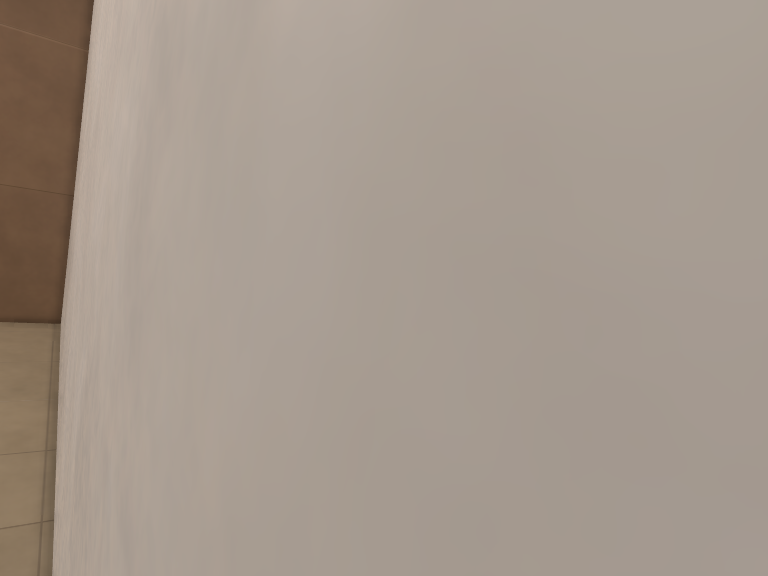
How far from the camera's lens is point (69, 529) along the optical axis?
735 mm

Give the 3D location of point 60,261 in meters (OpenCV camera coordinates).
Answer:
(-1.442, -0.118, 2.144)

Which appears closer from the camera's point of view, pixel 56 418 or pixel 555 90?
pixel 555 90

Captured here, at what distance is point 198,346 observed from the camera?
0.664 ft

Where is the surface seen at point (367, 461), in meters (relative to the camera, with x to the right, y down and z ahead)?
(-0.003, 0.034, 0.093)

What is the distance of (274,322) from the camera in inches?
5.39

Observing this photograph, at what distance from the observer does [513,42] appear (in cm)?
7.1

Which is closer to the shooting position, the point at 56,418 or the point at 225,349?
the point at 225,349

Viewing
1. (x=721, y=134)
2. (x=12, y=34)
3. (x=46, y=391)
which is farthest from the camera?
(x=12, y=34)

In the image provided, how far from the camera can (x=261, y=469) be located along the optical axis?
13.6cm

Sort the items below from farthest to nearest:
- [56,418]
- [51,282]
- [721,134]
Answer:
[51,282], [56,418], [721,134]

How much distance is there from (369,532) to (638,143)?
3.11 inches

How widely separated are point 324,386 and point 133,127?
0.45 m

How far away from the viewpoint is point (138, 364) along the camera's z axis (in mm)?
326

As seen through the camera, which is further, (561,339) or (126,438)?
(126,438)

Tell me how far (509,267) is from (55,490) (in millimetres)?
1580

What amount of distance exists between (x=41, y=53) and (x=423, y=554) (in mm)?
2457

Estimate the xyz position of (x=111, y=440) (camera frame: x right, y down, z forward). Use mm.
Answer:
(-233, 130, 411)

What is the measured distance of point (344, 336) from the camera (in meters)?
0.10

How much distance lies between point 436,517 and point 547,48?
0.07m

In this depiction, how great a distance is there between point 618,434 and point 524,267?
0.078 feet

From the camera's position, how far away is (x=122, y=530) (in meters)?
0.33

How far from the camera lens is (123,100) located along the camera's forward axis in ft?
1.85
